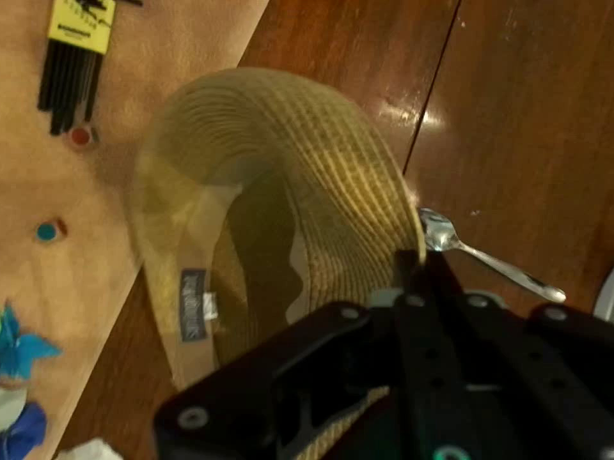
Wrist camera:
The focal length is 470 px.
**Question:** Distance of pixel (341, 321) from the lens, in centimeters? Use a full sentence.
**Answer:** The depth of pixel (341, 321) is 11.5 centimetres.

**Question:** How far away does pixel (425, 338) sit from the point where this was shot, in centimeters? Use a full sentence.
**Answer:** Relative to the camera, pixel (425, 338) sits at a depth of 10.1 centimetres.

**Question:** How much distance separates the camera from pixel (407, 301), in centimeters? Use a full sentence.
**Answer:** The camera sees pixel (407, 301) at a depth of 12.6 centimetres.

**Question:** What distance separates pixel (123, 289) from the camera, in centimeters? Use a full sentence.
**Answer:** By my estimate, pixel (123, 289) is 45.7 centimetres from the camera.

